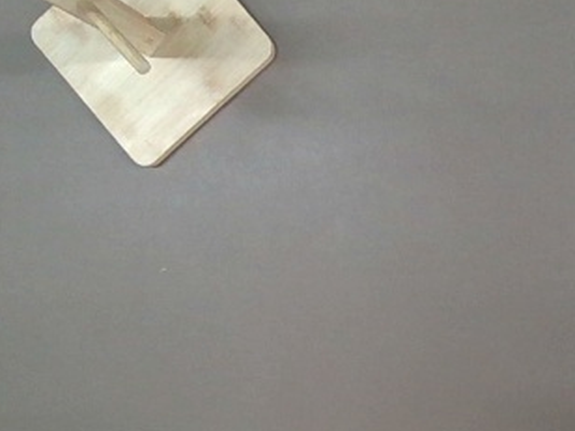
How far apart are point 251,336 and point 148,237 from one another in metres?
0.129

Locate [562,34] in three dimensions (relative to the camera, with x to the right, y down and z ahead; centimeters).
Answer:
(23.2, -15.4, 60.2)

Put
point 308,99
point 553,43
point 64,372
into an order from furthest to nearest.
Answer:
point 64,372 > point 308,99 > point 553,43

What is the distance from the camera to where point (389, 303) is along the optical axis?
63.5 centimetres

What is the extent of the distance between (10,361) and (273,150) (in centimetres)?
32.0

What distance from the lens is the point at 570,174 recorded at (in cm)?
59.8

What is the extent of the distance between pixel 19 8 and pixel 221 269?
295 millimetres

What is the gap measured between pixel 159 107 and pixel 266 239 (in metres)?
0.148

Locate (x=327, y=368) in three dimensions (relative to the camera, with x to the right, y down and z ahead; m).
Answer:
(0.036, 0.138, 0.647)

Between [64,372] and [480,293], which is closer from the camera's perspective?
[480,293]

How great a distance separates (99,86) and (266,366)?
28.8 centimetres

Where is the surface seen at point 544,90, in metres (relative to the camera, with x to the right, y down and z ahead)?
(0.218, -0.108, 0.605)

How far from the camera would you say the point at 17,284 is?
720mm

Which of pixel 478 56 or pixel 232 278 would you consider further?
pixel 232 278

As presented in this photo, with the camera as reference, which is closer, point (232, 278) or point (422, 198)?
point (422, 198)

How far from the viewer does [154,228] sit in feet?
2.257

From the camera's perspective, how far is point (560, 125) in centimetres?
60.1

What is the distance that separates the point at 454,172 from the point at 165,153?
0.840 ft

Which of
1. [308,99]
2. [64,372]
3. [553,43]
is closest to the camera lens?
[553,43]

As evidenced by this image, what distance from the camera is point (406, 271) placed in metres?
0.631

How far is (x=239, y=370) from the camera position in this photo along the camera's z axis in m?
0.667

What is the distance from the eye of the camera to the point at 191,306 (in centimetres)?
67.9

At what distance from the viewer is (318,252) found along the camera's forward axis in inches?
25.62
